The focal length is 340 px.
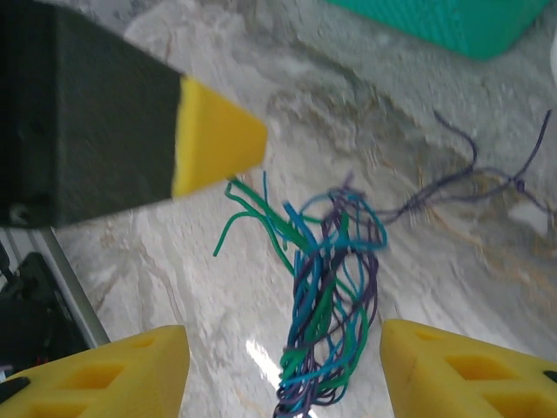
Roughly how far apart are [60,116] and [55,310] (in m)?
0.338

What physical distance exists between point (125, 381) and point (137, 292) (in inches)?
11.02

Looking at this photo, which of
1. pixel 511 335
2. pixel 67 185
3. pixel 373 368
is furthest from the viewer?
pixel 373 368

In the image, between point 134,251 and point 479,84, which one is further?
point 134,251

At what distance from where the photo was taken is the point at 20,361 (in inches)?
12.36

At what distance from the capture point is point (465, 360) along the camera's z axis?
0.233 ft

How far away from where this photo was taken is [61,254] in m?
0.390

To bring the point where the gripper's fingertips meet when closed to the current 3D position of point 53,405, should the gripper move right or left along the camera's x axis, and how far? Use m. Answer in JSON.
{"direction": "left", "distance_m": 0.040}

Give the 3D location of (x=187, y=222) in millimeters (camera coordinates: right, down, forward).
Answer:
(-86, 12, 317)

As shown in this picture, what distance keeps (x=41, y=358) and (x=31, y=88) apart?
1.123 feet

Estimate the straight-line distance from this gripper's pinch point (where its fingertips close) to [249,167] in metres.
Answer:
0.057

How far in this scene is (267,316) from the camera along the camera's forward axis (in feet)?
0.834

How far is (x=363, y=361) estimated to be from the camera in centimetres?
21.7

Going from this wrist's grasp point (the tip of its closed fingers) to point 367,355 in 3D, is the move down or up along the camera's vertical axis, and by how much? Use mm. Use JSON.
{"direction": "down", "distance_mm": 58}

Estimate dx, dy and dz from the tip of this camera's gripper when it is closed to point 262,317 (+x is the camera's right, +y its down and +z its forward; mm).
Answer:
(-14, 46, 163)

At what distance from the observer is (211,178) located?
0.105m

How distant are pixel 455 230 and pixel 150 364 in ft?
0.663

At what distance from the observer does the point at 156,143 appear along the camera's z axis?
0.094m

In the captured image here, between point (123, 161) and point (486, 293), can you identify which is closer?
point (123, 161)

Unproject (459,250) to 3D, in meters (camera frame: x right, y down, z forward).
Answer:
(0.112, 0.026, 0.212)

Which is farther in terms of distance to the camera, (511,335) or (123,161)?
(511,335)

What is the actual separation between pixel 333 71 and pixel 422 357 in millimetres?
271

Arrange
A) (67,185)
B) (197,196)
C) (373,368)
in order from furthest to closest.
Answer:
(197,196), (373,368), (67,185)

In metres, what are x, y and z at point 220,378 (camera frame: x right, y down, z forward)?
(-0.045, 0.128, 0.256)

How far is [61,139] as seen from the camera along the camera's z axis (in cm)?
8.8

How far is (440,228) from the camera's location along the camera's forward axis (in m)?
0.220

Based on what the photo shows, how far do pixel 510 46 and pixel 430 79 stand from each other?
0.176ft
